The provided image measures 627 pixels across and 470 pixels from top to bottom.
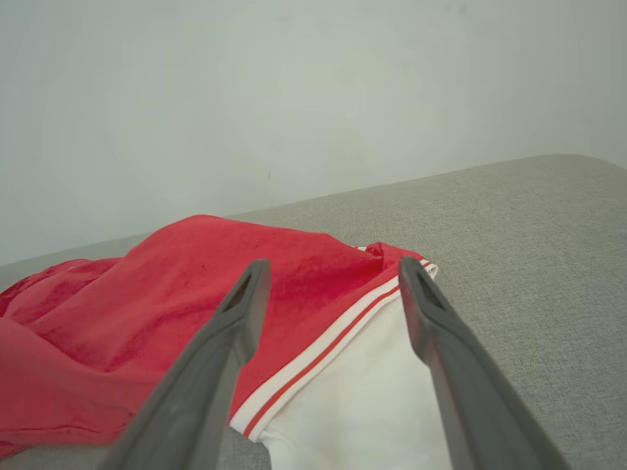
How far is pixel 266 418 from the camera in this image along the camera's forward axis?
0.548 ft

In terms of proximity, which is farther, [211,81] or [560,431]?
[211,81]

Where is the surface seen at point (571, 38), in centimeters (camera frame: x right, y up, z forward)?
(42.5, 32.7, 49.6)

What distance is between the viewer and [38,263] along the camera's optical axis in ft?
1.65

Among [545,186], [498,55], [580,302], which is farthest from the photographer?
[498,55]

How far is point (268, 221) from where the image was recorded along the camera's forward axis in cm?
41.8

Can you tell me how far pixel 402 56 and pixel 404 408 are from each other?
552mm

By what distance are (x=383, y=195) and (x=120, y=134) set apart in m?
0.52

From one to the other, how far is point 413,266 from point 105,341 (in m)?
0.21

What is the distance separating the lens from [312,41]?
54.5 cm

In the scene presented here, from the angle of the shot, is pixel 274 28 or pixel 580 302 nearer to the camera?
pixel 580 302

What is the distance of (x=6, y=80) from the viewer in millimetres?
616

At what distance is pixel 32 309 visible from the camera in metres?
0.31

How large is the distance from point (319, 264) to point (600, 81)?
64.0cm

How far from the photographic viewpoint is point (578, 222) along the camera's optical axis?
26.2cm

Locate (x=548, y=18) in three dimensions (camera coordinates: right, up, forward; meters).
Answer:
(0.376, 0.350, 0.490)

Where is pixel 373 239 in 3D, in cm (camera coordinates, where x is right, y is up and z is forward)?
(6.0, -0.4, 31.1)

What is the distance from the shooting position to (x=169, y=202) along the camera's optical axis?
27.43 inches

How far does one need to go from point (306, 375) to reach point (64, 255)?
1.608ft

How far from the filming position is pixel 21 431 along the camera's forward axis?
0.653 feet

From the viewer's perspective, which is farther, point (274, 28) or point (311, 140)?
point (311, 140)

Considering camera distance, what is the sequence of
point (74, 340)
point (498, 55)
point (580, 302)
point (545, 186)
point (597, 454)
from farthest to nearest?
point (498, 55) > point (545, 186) > point (74, 340) > point (580, 302) > point (597, 454)

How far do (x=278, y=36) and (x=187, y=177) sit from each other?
30.8cm
